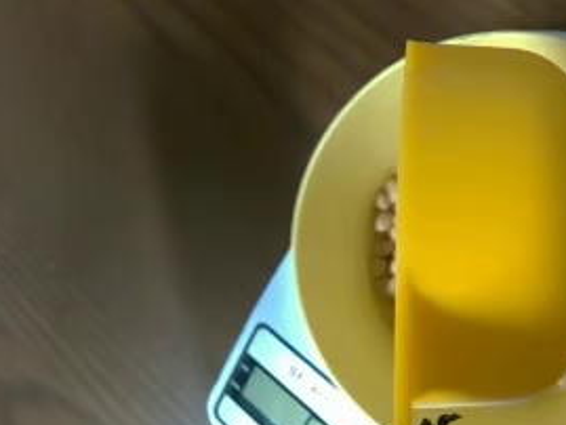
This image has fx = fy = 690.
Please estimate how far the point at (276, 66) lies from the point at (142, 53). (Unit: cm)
Around 7.8 centimeters.

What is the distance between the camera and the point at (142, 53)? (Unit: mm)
The camera is 352 millimeters from the point at (142, 53).

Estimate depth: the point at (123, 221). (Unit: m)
About 0.358 meters from the camera.

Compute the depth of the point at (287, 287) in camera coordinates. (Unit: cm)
The depth is 28.0 centimeters.

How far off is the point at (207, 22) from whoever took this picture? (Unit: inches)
Roughly 13.1 inches from the viewpoint.

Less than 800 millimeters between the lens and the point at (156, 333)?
yes

